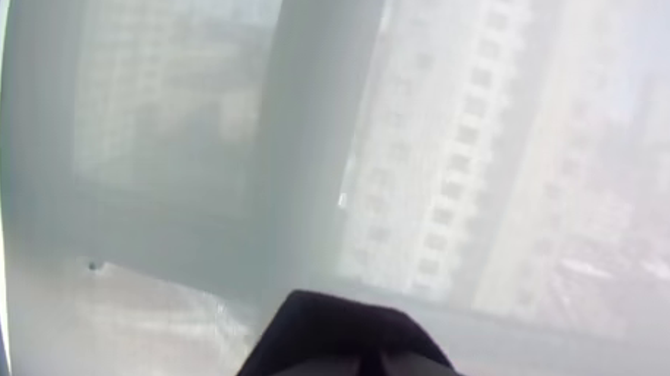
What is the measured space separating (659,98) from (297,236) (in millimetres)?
548

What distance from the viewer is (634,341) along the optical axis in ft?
2.276

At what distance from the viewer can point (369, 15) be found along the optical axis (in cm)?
62.0

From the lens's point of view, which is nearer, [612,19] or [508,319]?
[612,19]

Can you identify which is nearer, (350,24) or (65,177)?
(350,24)

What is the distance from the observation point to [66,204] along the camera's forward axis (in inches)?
29.05

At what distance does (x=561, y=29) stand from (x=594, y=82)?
0.084 metres

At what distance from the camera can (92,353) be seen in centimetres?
80.1

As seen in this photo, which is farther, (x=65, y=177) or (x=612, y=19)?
(x=65, y=177)

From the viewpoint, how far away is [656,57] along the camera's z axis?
579mm

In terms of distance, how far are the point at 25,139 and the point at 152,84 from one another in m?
0.268

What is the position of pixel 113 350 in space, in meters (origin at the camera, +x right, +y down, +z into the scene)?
(-0.392, 0.276, 0.792)

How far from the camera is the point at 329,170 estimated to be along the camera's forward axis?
2.206 feet

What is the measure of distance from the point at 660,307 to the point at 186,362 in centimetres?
78.4

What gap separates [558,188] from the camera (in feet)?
2.107

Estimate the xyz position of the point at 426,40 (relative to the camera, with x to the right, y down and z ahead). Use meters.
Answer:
(0.114, -0.190, 0.618)

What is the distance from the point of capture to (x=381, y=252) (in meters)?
0.692

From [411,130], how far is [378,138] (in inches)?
1.76

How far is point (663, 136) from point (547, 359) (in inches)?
15.31

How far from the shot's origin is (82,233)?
2.446ft

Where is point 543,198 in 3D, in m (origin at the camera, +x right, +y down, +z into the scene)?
(0.284, 0.011, 0.648)
